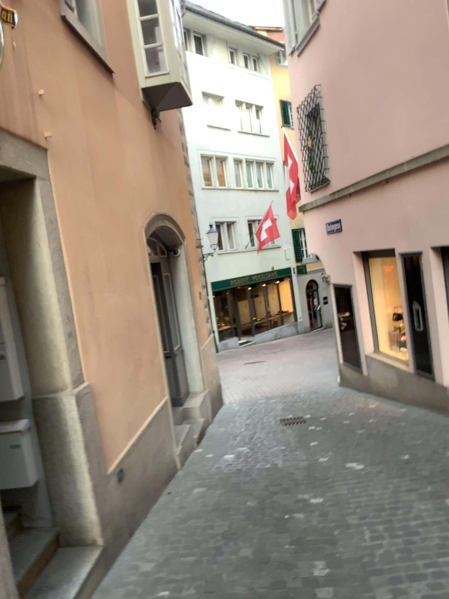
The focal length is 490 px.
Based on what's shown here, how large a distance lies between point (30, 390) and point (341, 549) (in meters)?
2.28

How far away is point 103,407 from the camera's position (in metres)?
3.67

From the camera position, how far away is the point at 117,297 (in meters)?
4.19

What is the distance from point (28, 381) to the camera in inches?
129

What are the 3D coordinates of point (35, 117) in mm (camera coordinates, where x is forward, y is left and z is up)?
(3055, 1181, 1121)

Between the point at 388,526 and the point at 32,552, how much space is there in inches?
91.8

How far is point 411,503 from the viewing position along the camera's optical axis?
12.3ft

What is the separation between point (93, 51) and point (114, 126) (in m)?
0.66

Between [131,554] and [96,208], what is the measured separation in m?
2.60

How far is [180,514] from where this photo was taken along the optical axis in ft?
13.3

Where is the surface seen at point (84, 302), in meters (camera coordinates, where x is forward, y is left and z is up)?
(3.54, 1.02, -0.03)

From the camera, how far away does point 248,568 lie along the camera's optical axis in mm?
3041

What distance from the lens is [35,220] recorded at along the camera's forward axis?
3.09m

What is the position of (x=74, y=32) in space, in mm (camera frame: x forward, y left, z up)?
(4035, 1234, 2171)

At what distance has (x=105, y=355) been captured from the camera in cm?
379

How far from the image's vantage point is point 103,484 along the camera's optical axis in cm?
342

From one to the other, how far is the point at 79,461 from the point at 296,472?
2356mm
